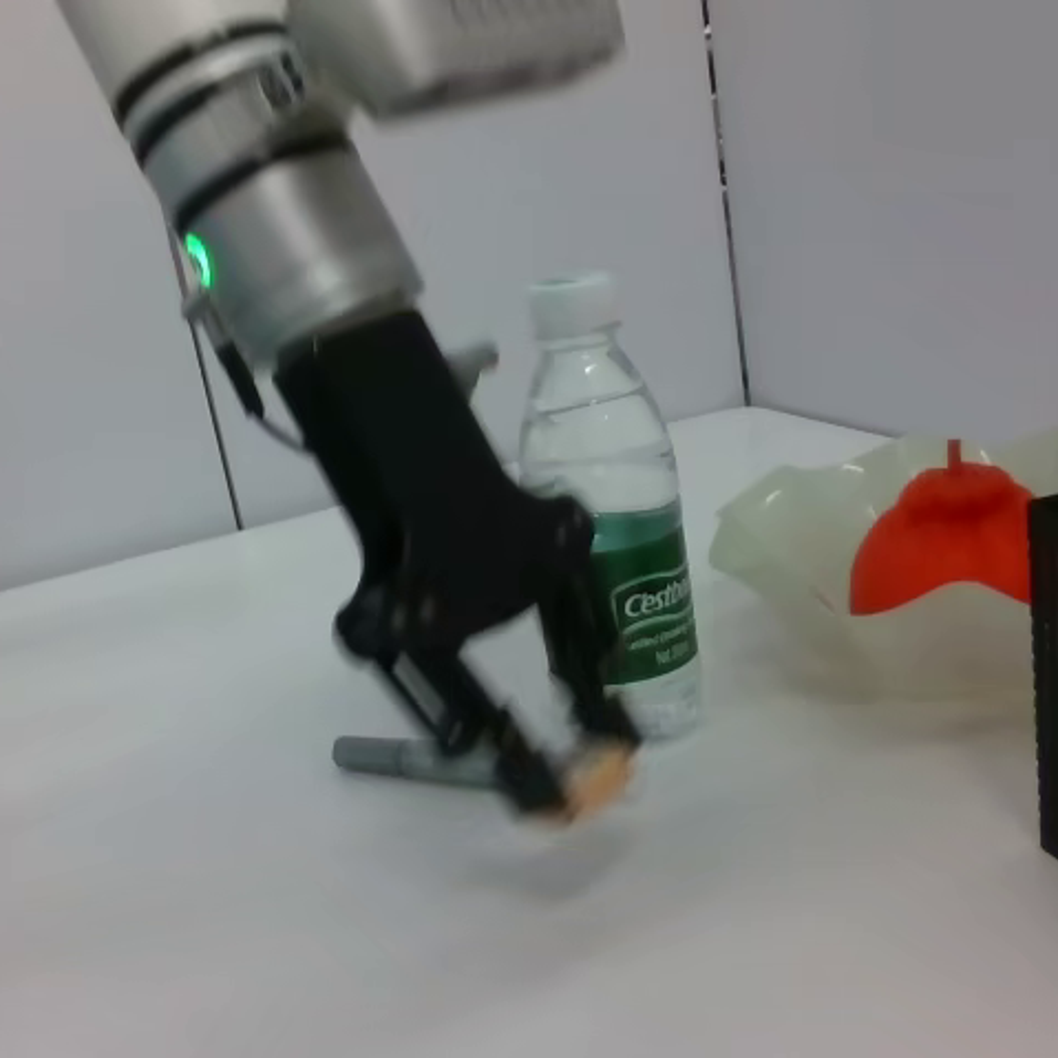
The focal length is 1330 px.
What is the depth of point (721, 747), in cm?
50.1
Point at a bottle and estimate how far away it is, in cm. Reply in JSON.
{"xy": [597, 449], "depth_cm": 48.2}
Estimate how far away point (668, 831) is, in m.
0.45
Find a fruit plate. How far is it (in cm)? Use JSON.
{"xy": [789, 537], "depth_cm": 60.3}
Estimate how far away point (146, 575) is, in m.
0.86
